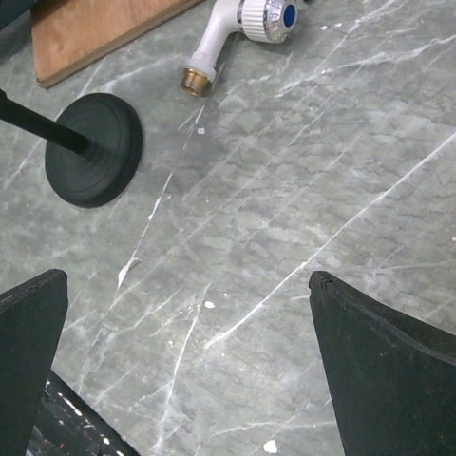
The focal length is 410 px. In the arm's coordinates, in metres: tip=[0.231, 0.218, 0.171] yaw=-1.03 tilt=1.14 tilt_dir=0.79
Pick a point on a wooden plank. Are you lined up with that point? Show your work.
Wooden plank: pixel (81, 28)
Going straight down, the gripper lands at: (302, 294)
Error right in the picture ≈ -0.206 m
Error up in the picture ≈ 0.269 m
Picture right, in the arm's axes = (cos(yaw), sin(yaw)) = (cos(-1.03), sin(-1.03)) = (0.515, -0.857)
Picture up, in the arm's axes = (-sin(yaw), cos(yaw)) = (0.857, 0.515)
Move = error right × picture right + error up × picture up = -0.206 × (0.515, -0.857) + 0.269 × (0.857, 0.515) = (0.124, 0.315) m
Target = tip + move = (0.231, 0.218) + (0.124, 0.315) = (0.355, 0.533) m
Length of the move = √(0.124² + 0.315²) = 0.339 m
Lined up (within 0.02 m)? 0.339 ≥ 0.02, so no
